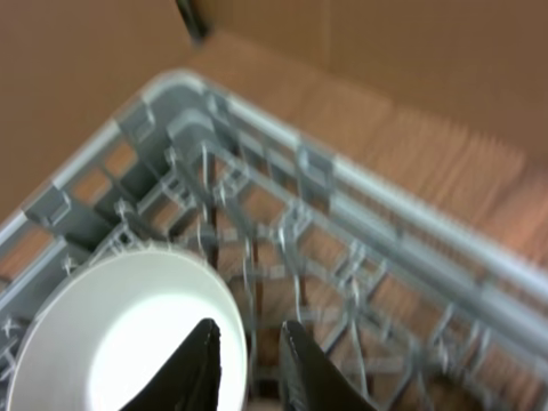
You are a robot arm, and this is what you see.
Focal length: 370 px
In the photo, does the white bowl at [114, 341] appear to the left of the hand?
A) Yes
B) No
A

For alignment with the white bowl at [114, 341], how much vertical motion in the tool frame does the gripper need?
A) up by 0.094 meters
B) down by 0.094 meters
B

